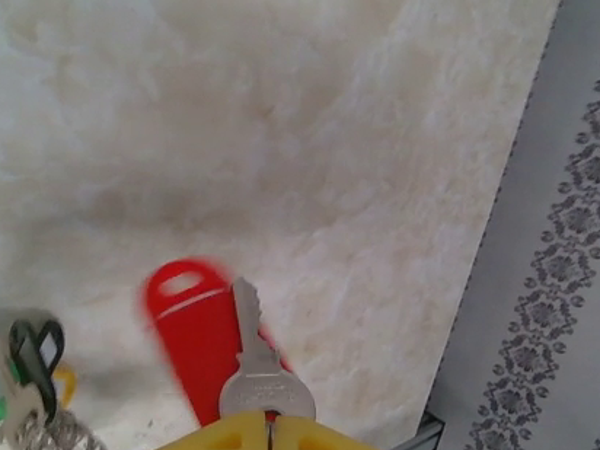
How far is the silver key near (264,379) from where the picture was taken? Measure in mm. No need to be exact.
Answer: 102 mm
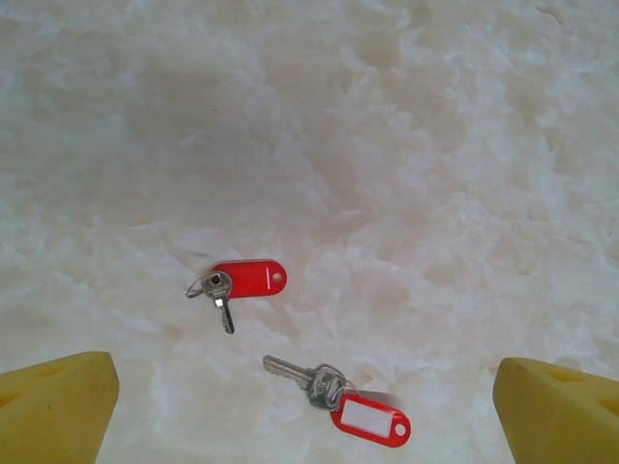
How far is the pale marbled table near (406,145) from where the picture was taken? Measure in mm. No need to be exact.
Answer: 283 mm
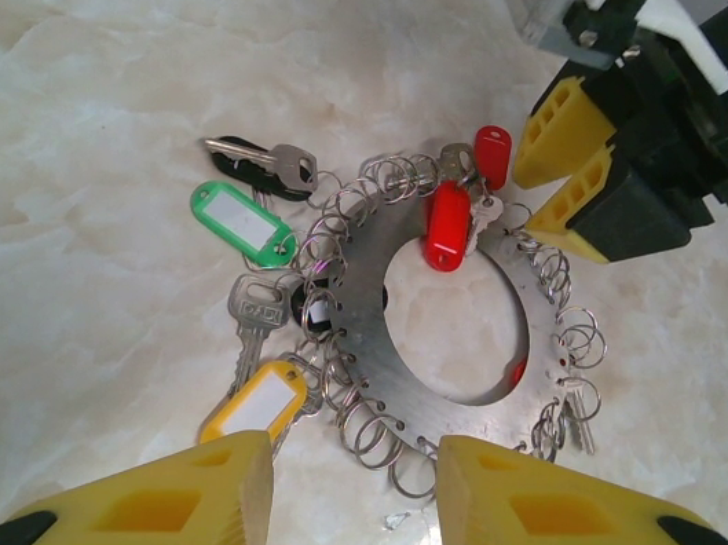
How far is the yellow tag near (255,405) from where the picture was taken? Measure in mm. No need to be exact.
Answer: 203 mm
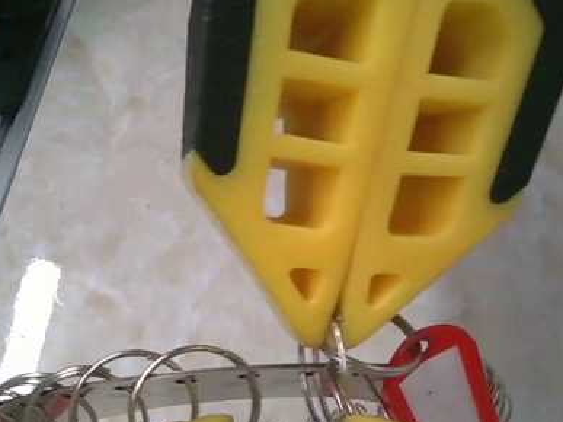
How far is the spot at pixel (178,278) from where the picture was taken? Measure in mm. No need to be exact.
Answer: 322 mm
